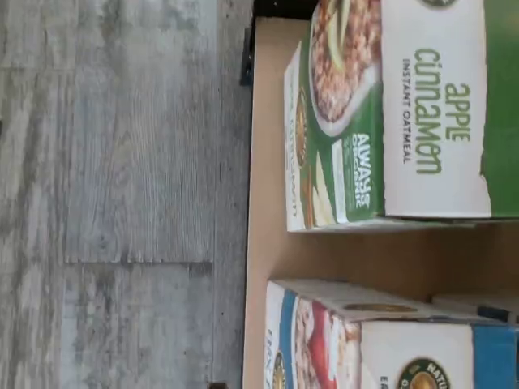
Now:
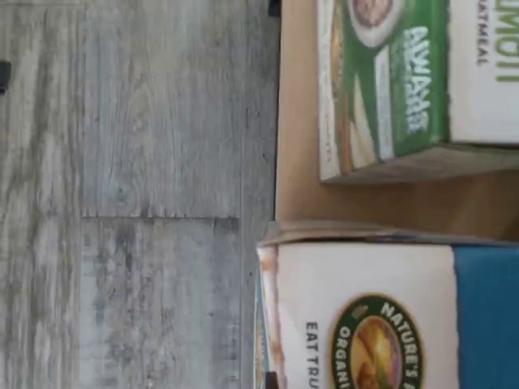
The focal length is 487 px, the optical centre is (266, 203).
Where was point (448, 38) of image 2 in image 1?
[382, 144]
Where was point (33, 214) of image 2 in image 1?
[18, 260]
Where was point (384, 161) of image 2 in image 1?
[340, 223]
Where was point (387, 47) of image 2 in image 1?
[340, 140]
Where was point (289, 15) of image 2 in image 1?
[260, 90]
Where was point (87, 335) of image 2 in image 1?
[67, 374]
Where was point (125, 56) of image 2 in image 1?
[110, 116]
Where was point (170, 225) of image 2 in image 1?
[148, 270]
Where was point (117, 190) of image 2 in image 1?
[99, 238]
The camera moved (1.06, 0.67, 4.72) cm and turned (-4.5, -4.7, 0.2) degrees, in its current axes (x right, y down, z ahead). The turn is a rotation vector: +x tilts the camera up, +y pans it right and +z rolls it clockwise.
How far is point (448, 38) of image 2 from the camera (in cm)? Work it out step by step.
Same point in image 1: (382, 144)
Lens distortion: small
With the camera's turn undone = (382, 144) rotated by (4.5, 4.7, -0.2) degrees = (427, 102)
Shift in y = 102 - 38 = 64 px
Pixels from centre = 102 - 203 = -101 px
Depth = (focal length * move down - pixels from centre * move ahead) / shift = (487 * 0.67 - (-101) * 4.72) / 64 = (326.29 - (-476.72)) / 64 = 803.01 / 64 = 12.5 cm
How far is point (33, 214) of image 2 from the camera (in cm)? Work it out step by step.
Same point in image 1: (18, 260)
Lens distortion: small
With the camera's turn undone = (18, 260) rotated by (4.5, 4.7, -0.2) degrees = (68, 221)
Shift in x = 68 - 33 = 35 px
Pixels from centre = 68 - 266 = -198 px
Depth = (focal length * move right - pixels from centre * move ahead) / shift = (487 * 1.06 - (-198) * 4.72) / 35 = (516.22 - (-934.56)) / 35 = 1450.78 / 35 = 41.5 cm
